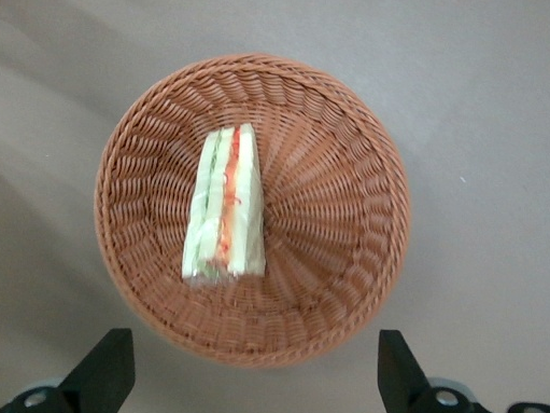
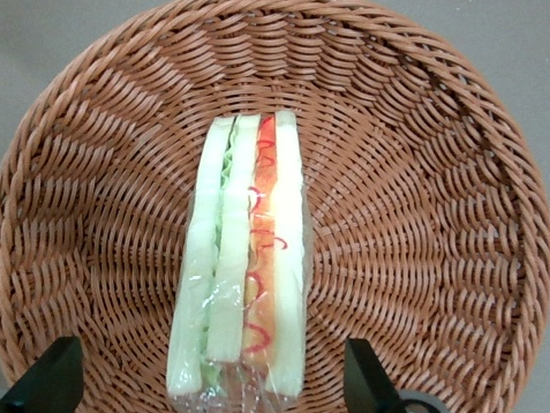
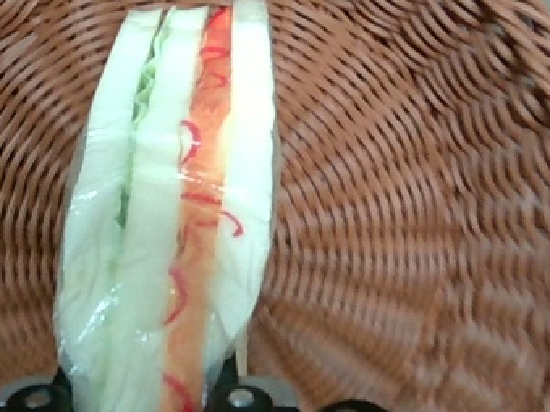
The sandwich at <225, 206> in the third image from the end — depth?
The estimated depth of the sandwich at <225, 206> in the third image from the end from the camera is 13.5 inches.
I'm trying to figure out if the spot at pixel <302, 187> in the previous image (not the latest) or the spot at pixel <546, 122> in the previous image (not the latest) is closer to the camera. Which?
Of the spot at pixel <302, 187> in the previous image (not the latest) and the spot at pixel <546, 122> in the previous image (not the latest), the lower depth value goes to the spot at pixel <302, 187> in the previous image (not the latest).
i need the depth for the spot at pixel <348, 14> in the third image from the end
In camera coordinates, the spot at pixel <348, 14> in the third image from the end has a depth of 15.4 inches.
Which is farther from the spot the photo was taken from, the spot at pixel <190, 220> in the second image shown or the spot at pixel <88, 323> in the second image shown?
Between the spot at pixel <190, 220> in the second image shown and the spot at pixel <88, 323> in the second image shown, the one lying at greater depth is the spot at pixel <88, 323> in the second image shown.
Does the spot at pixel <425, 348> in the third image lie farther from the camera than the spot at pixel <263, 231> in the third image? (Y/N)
Y.
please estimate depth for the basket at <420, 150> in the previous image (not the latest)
The range from the camera to the basket at <420, 150> in the previous image (not the latest) is 10.5 inches.
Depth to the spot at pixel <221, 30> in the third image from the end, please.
The range from the camera to the spot at pixel <221, 30> in the third image from the end is 16.1 inches.
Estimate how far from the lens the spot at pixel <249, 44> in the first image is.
The estimated depth of the spot at pixel <249, 44> in the first image from the camera is 16.1 inches.
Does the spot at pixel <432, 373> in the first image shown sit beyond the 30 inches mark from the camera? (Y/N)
N.
